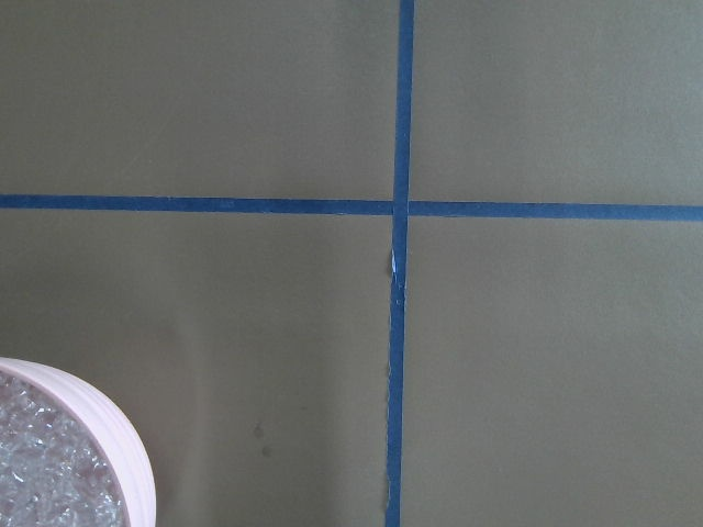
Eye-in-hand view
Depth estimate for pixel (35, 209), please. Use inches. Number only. 14.3
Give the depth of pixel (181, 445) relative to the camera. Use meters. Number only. 0.354
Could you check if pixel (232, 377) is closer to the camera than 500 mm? Yes.
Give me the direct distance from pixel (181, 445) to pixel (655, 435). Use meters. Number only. 0.321
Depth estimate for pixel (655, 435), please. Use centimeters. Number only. 33.7
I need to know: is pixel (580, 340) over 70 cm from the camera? No.
